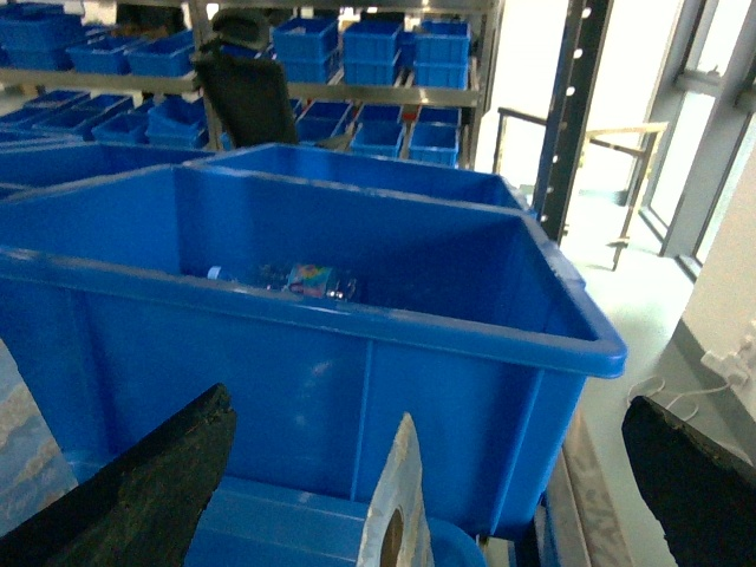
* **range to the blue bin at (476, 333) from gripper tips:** 17 centimeters
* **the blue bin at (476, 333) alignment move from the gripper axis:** 4 centimeters to the right and 8 centimeters down
